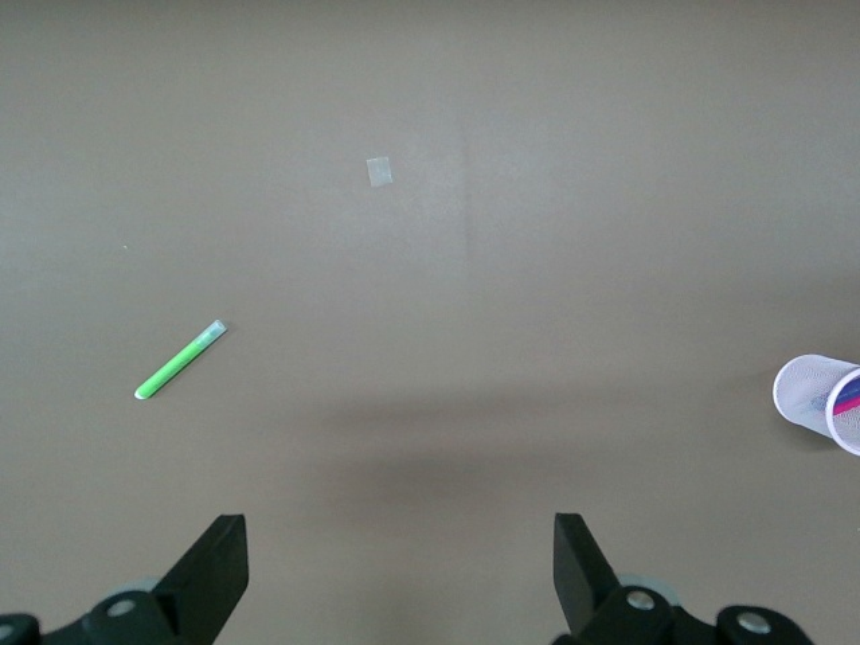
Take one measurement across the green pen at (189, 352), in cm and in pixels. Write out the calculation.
Actual size ≈ 13.2 cm
Edge pixels: (137, 398), (222, 324)
Size in pixels = √((222 − 137)² + (398 − 324)²) = 113 px
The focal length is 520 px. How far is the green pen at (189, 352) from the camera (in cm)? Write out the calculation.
Distance = focal length × actual size ÷ size in pixels = 520 × 13.2 ÷ 113 = 60.7 cm
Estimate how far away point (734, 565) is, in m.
0.605
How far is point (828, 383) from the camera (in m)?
0.536
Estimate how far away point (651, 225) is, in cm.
57.0
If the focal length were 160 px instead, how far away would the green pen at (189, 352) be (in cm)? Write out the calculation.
Distance = focal length × actual size ÷ size in pixels = 160 × 13.2 ÷ 113 = 18.7 cm
